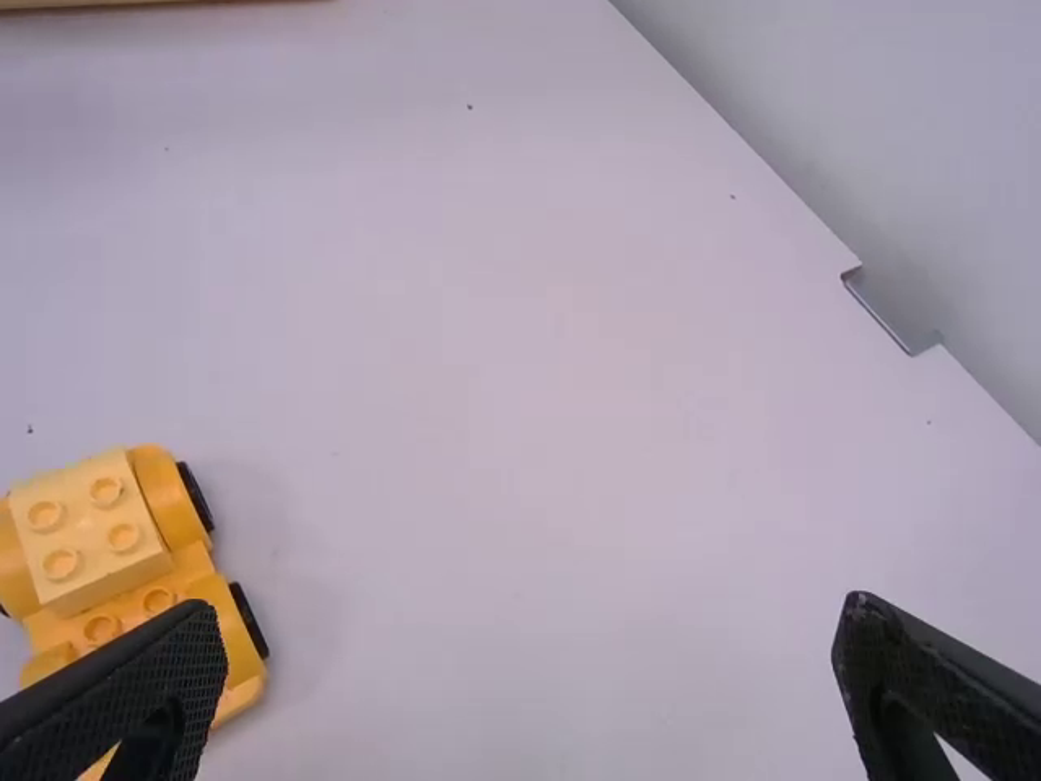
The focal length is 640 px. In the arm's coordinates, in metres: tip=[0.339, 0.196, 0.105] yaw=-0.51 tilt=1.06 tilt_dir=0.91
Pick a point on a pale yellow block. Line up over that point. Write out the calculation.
Pale yellow block: at (88, 536)
Spot straight below the gripper: (427, 734)
Gap right in the picture ~ -0.105 m
Gap up in the picture ~ 0.044 m
Picture right, in the arm's axes = (cos(yaw), sin(yaw)) = (cos(-0.51), sin(-0.51)) = (0.873, -0.488)
Picture up, in the arm's axes = (-sin(yaw), cos(yaw)) = (0.488, 0.873)
Move = gap right * picture right + gap up * picture up = -0.105 * (0.873, -0.488) + 0.044 * (0.488, 0.873) = (-0.070, 0.090) m
Goal = tip + move = (0.339, 0.196) + (-0.070, 0.090) = (0.269, 0.286) m
Distance to move = sqrt((-0.070)**2 + 0.090**2) = 0.114 m
Lined up already (within 0.02 m)? 0.114 >= 0.02, so no
